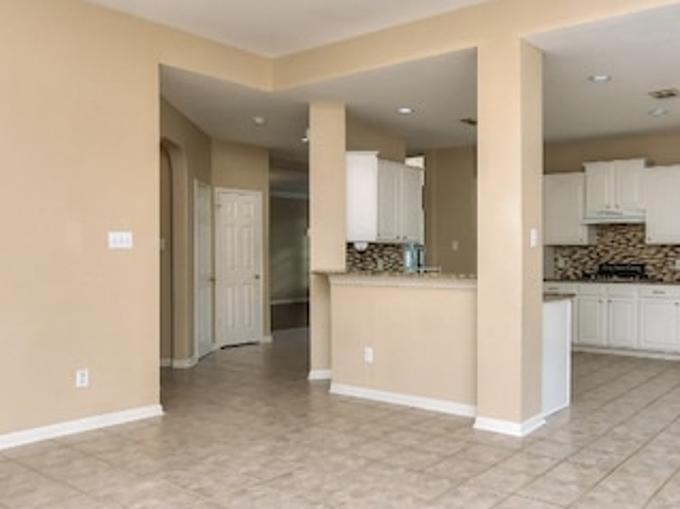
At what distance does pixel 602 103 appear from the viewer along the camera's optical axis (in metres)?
5.42

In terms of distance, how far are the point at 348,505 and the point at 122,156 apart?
3.04 metres

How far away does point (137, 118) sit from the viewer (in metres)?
4.88

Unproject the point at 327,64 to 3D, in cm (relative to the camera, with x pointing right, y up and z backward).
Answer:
(-6, 155, -514)

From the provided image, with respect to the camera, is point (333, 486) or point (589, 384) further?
point (589, 384)

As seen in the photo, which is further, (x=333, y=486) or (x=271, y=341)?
(x=271, y=341)

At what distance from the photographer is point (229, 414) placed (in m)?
4.89

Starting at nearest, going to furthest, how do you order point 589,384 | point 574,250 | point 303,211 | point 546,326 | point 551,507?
point 551,507 < point 546,326 < point 589,384 < point 574,250 < point 303,211

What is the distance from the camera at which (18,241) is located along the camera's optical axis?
4388 millimetres

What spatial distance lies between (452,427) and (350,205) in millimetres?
2694

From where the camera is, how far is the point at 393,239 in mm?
6516

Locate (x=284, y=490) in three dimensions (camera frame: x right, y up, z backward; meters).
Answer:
(-0.25, -1.19, -3.24)

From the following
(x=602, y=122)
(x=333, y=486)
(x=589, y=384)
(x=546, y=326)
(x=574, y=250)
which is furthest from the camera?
(x=574, y=250)

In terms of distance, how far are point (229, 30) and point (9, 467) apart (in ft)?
10.6

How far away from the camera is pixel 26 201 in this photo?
441 centimetres

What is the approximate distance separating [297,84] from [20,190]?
7.13ft

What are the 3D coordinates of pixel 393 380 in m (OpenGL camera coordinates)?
(0.46, -1.01, -4.98)

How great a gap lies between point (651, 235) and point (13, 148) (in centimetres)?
602

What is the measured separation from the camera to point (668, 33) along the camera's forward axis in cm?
353

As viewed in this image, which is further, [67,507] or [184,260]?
[184,260]

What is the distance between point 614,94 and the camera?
201 inches

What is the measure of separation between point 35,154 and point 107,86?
0.69 metres

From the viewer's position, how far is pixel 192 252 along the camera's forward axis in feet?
24.1
